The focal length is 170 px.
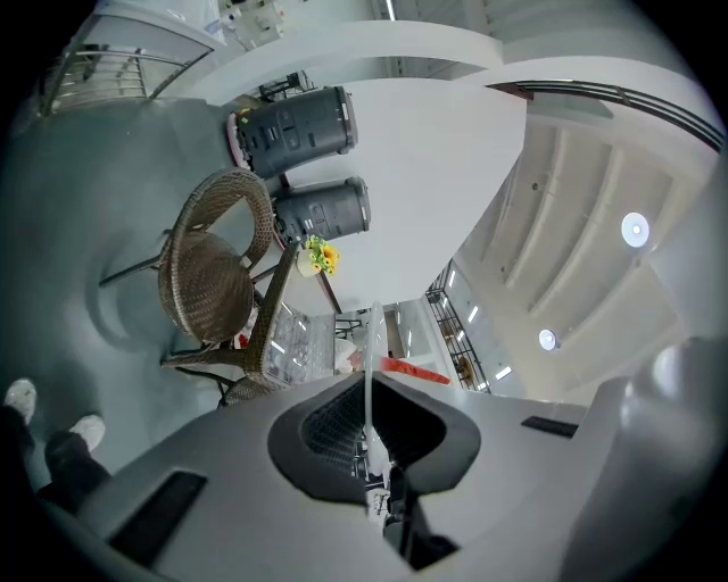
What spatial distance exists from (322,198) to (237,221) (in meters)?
0.77

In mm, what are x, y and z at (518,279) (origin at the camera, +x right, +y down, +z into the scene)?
(5481, -349, 4971)

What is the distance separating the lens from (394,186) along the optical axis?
209.1 cm

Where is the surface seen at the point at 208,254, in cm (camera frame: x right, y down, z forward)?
(-56.6, -12.6, 48.7)

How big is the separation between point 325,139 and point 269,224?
100.4 cm

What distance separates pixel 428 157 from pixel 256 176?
223.6 centimetres

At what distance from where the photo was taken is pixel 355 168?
1.88 metres

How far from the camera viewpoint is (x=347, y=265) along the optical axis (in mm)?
3025

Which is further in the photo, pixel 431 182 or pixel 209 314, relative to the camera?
pixel 431 182

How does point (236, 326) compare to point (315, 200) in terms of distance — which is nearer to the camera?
point (236, 326)

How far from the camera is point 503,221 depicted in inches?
193.01

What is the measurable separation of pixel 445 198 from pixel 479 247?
18.719 ft

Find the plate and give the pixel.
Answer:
(371,341)

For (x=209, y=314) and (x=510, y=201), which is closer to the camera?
(x=209, y=314)

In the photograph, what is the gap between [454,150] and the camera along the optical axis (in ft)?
5.63

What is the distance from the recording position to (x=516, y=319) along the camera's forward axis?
477.1 cm

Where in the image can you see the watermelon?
[407, 371]

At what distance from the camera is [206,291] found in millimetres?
463

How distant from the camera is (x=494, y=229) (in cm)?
535.5
